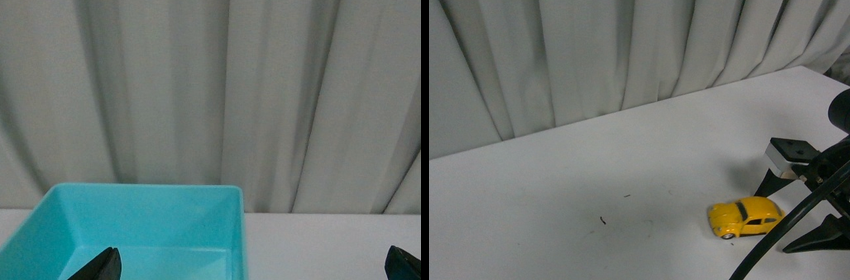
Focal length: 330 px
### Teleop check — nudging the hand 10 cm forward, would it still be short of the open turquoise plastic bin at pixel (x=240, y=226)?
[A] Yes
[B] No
A

